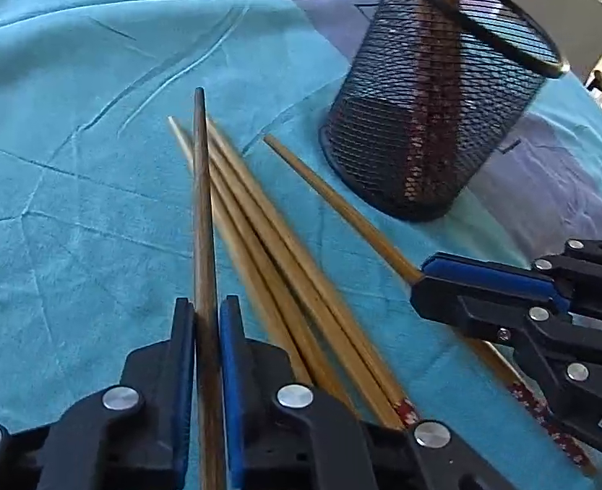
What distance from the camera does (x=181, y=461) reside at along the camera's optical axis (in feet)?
0.219

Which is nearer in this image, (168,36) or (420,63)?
(420,63)

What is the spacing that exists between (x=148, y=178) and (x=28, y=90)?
0.070 metres

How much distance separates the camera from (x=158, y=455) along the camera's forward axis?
0.066 m

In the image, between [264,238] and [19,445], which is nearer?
[19,445]

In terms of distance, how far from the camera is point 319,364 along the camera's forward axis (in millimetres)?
136

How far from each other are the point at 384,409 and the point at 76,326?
0.316ft

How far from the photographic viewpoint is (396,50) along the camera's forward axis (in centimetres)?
14.8

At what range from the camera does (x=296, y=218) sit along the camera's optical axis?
0.169 metres

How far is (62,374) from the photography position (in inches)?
4.20

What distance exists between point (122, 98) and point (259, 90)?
6.7 centimetres

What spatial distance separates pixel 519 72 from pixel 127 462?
0.152m

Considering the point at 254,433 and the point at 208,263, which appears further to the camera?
the point at 208,263

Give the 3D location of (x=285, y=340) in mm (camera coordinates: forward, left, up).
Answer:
(137, 4, -30)

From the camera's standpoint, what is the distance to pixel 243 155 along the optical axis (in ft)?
0.580

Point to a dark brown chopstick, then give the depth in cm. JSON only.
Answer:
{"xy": [204, 201], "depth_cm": 14.3}

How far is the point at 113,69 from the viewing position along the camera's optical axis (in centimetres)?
17.5

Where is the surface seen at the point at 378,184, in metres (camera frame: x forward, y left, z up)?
(0.182, -0.032, 0.024)
